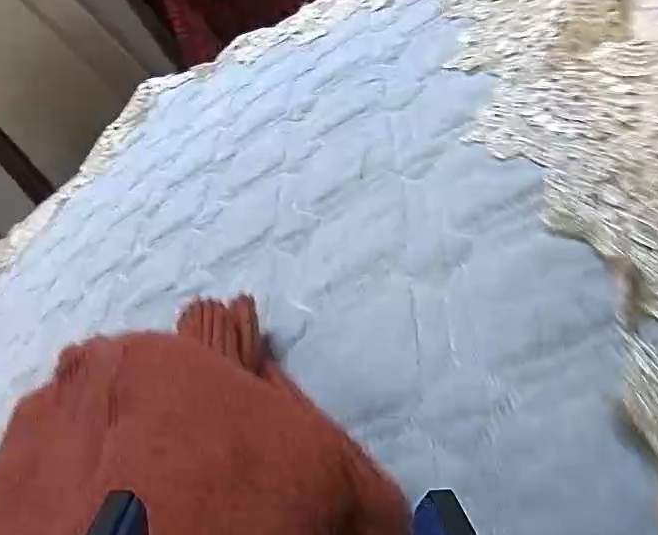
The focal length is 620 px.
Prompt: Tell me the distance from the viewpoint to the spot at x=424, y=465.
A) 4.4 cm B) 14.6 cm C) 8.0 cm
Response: B) 14.6 cm

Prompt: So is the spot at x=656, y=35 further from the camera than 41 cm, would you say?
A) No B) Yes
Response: A) No

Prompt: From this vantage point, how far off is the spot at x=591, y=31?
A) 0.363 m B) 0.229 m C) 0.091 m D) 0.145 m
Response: B) 0.229 m

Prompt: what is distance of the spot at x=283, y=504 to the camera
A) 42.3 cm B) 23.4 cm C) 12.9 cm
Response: C) 12.9 cm

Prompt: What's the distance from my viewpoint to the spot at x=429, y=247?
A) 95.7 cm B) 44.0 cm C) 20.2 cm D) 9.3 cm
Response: C) 20.2 cm

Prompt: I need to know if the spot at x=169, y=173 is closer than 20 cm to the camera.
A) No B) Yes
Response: A) No

